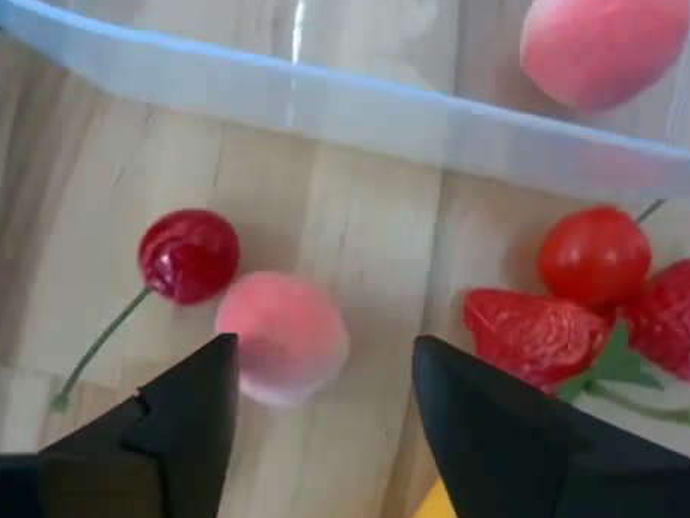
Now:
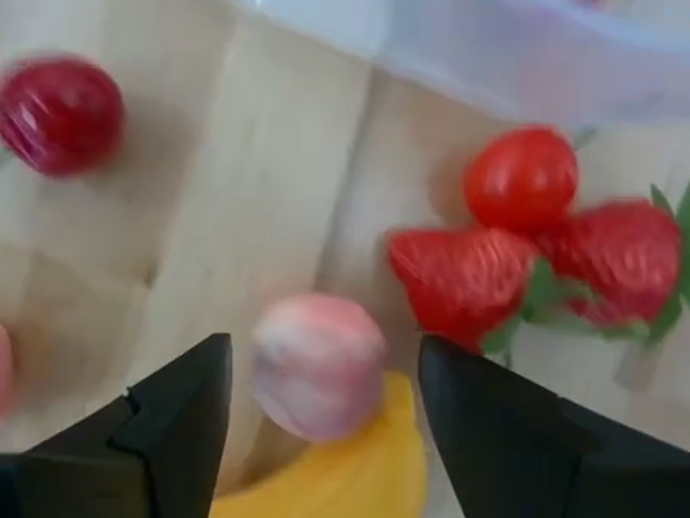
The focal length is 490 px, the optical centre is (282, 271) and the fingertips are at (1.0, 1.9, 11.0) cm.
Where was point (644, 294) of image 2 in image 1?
out of view
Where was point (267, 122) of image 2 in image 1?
[355, 228]
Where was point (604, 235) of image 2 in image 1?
[681, 301]
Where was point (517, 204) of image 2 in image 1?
[590, 278]
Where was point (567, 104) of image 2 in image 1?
[631, 184]
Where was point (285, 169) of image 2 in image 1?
[376, 264]
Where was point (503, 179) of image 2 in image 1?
[575, 256]
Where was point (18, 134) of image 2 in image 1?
[158, 273]
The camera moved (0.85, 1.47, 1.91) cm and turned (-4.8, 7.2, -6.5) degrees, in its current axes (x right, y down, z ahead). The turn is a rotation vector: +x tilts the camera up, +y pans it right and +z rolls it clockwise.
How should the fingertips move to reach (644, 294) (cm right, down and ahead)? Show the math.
Same point in image 1: out of view, so can't triangulate
Depth by eye ~ 10.6 cm
Right of the camera = (x - centre x) * depth / focal length = (644 - 282) * 10.6 / 490 = 7.8 cm
Down from the camera = (y - centre y) * depth / focal length = (294 - 271) * 10.6 / 490 = 0.5 cm
Offset = (right, down, depth) - fingertips = (7.8, 0.5, 10.6) - (1.0, 1.9, 11.0) = (6.8, -1.4, -0.4) cm
Would the fingertips close on that exact spot? no
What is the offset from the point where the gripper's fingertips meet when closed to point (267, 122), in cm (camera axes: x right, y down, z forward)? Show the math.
Same point in image 1: (355, 228)
Lens distortion: small
With the camera's turn undone = (355, 228) rotated by (4.8, -7.2, 6.5) degrees = (300, 192)
Shift in y = 192 - 122 = 70 px
Pixels from centre = 192 - 271 = -79 px
Depth = (focal length * move down - pixels from centre * move ahead) / shift = (490 * 1.47 - (-79) * 1.91) / 70 = (720.3 - (-150.89)) / 70 = 871.19 / 70 = 12.4 cm
Right of the camera = (x - centre x) * depth / focal length = (267 - 282) * 12.4 / 490 = -0.4 cm
Down from the camera = (y - centre y) * depth / focal length = (122 - 271) * 12.4 / 490 = -3.8 cm
Offset = (right, down, depth) - fingertips = (-0.4, -3.8, 12.4) - (1.0, 1.9, 11.0) = (-1.4, -5.7, 1.4) cm
Would the fingertips close on that exact spot? no
